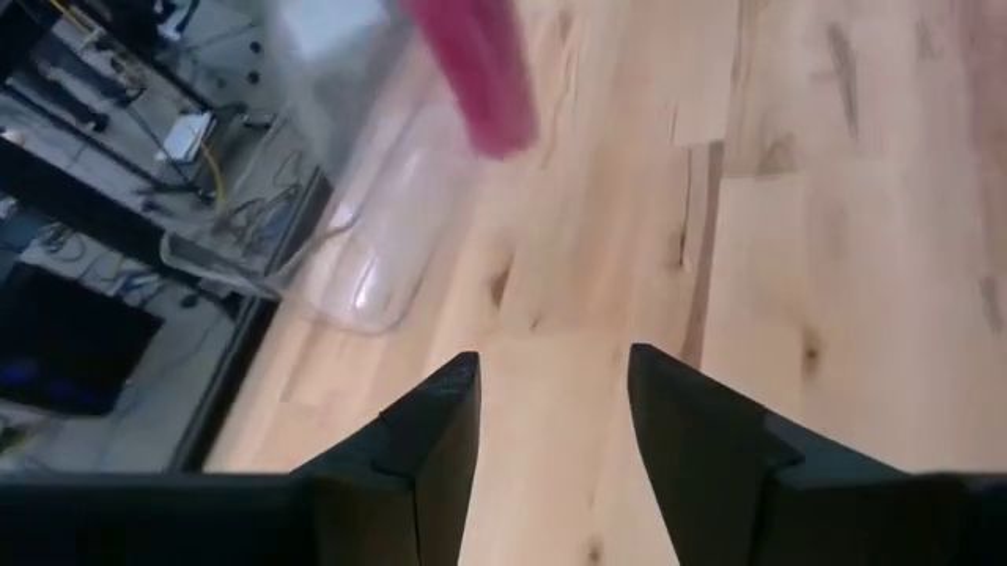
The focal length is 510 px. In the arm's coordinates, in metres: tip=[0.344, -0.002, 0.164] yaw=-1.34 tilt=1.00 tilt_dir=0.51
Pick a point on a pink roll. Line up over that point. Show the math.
Pink roll: at (480, 79)
Going straight down, the gripper lands at: (675, 516)
Gap right in the picture ≈ -0.041 m
Gap up in the picture ≈ 0.183 m
Picture right, in the arm's axes = (cos(yaw), sin(yaw)) = (cos(-1.34), sin(-1.34)) = (0.229, -0.973)
Picture up, in the arm's axes = (-sin(yaw), cos(yaw)) = (0.973, 0.229)
Move = gap right × picture right + gap up × picture up = -0.041 × (0.229, -0.973) + 0.183 × (0.973, 0.229) = (0.169, 0.082) m
New position = tip + move = (0.344, -0.002) + (0.169, 0.082) = (0.513, 0.080) m
Distance to move = √(0.169² + 0.082²) = 0.188 m
Already lined up (within 0.02 m)? 0.188 ≥ 0.02, so no
